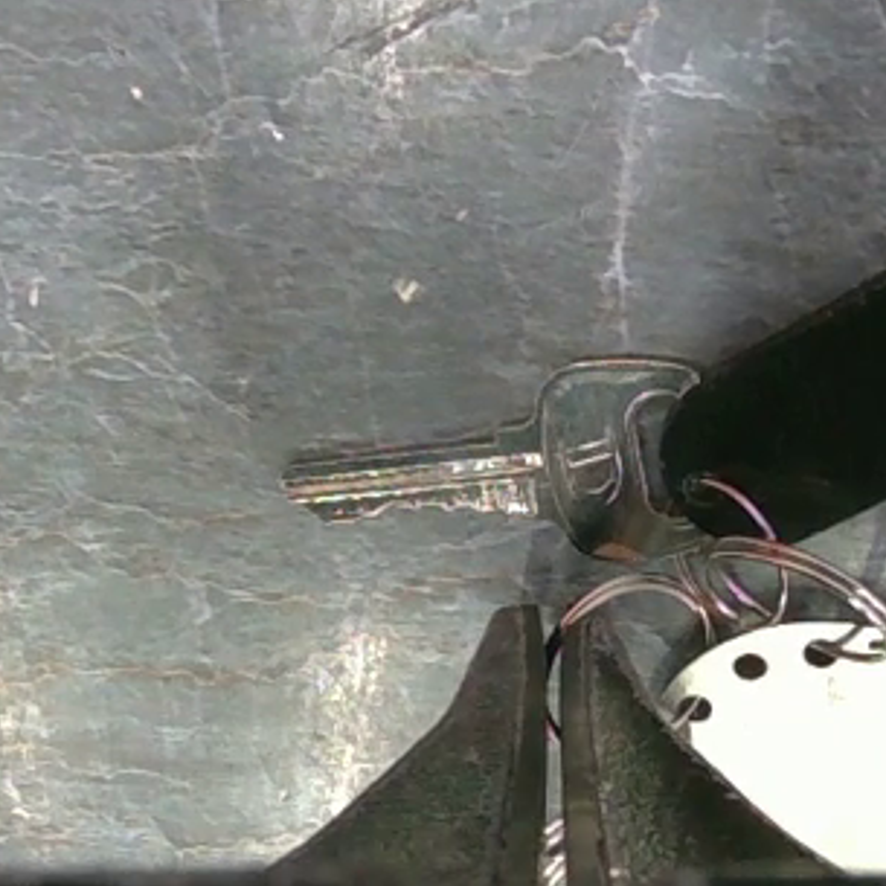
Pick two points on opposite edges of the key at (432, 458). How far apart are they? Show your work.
Actual size ≈ 4.1 cm
Edge pixels: (303, 458), (646, 458)
Size in the image = 646 - 303 = 343 px
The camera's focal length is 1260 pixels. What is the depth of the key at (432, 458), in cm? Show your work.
Distance = focal length * actual size / size in the image = 1260 * 4.1 / 343 = 15.1 cm
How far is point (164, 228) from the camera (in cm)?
13.6
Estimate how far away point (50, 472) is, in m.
0.156
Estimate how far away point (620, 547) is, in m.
0.146
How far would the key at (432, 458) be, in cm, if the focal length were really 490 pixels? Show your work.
Distance = focal length * actual size / size in the image = 490 * 4.1 / 343 = 5.9 cm
